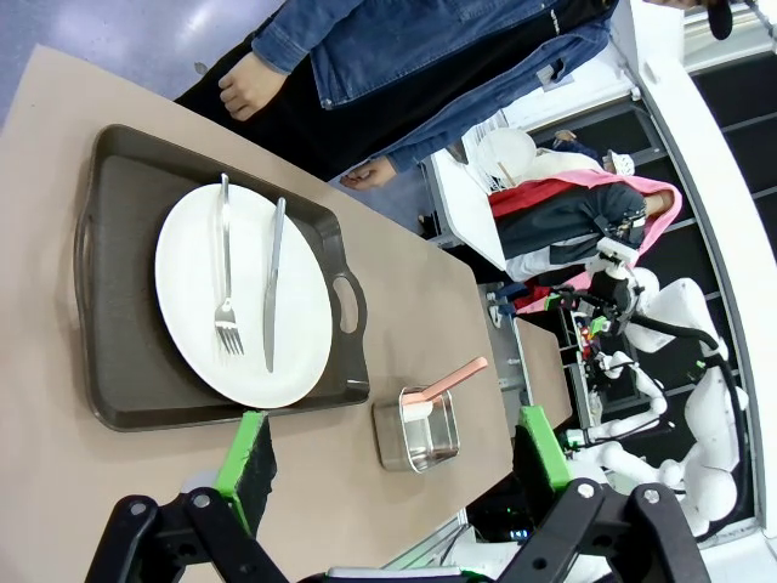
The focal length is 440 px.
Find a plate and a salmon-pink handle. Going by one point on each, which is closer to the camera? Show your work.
Plate: at (190, 260), depth ≈ 41.2 cm
Salmon-pink handle: at (474, 367), depth ≈ 61.7 cm
Depths: 41.2 < 61.7
Answer: plate
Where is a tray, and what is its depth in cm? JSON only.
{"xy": [141, 383], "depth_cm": 34.0}
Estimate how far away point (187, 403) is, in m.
0.376
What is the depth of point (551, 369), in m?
2.503
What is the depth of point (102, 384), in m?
0.306
